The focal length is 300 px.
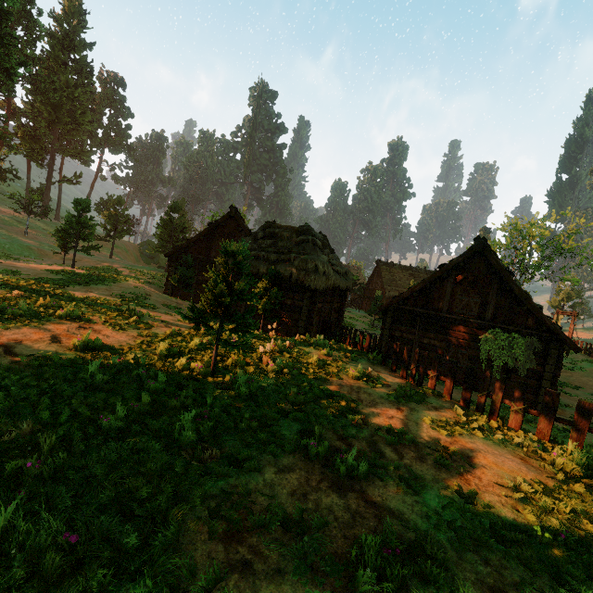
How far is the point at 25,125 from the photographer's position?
43875mm

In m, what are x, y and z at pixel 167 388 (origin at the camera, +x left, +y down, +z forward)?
(2.83, 2.02, 6.48)

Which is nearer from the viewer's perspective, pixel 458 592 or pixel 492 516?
pixel 458 592

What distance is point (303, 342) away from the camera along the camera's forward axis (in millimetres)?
13352

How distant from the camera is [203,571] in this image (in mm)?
2908

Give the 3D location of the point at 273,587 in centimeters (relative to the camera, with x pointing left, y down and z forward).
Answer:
(22, 282, 287)

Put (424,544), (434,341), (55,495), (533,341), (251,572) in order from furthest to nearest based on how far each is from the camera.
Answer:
(434,341) > (533,341) > (424,544) > (55,495) > (251,572)

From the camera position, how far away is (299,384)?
8.20 m

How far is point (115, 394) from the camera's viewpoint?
589cm

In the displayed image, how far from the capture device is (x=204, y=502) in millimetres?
3723

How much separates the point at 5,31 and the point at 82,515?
131 feet

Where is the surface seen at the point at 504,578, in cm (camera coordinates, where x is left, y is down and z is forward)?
(-240, 325, 342)

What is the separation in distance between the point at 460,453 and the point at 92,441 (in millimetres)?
6565

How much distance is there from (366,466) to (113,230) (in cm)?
4755

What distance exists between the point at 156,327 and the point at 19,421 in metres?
7.12

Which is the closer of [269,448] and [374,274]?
[269,448]

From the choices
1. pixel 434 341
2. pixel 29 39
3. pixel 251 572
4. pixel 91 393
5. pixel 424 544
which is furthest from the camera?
pixel 29 39

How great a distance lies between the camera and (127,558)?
2.79 metres

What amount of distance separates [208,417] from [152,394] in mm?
1520

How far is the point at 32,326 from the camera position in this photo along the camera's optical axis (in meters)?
8.90

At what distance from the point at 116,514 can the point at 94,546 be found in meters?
0.43

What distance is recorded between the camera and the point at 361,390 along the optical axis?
28.3 feet

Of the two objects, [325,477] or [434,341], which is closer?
[325,477]
